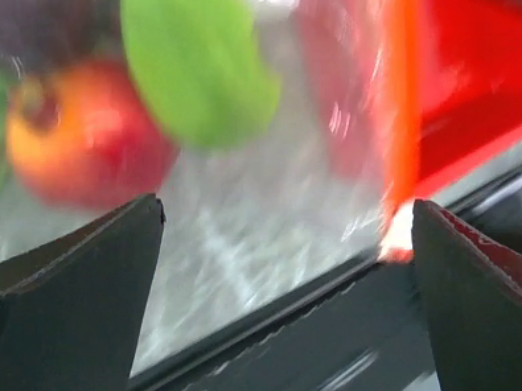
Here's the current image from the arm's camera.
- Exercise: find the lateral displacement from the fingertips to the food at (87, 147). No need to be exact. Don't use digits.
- Left eighty-eight millimetres
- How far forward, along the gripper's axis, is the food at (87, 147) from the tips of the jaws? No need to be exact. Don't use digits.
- Fifty-seven millimetres
